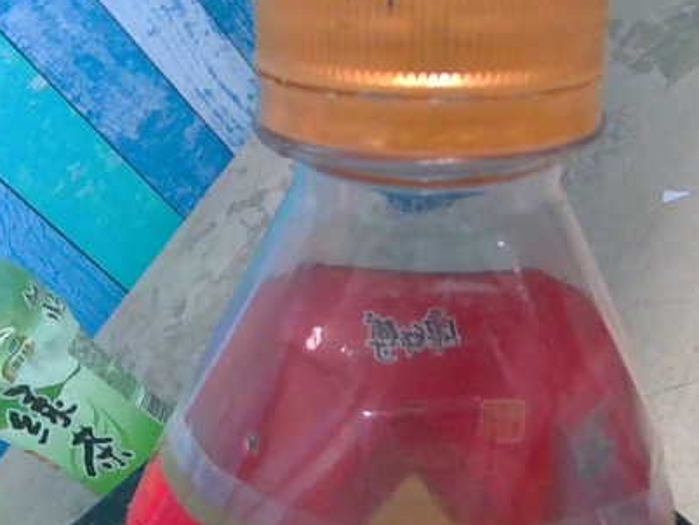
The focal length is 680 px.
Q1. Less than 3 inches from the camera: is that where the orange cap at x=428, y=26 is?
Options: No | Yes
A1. Yes

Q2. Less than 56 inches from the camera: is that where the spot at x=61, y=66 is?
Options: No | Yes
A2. Yes

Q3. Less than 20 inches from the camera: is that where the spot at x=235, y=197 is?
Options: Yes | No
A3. No

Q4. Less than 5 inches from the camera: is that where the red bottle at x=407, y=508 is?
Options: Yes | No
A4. Yes

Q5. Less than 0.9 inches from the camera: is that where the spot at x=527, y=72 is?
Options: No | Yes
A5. No

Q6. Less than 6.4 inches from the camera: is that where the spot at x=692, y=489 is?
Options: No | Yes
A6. No

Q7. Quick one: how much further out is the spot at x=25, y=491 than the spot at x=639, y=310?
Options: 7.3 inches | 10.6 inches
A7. 7.3 inches

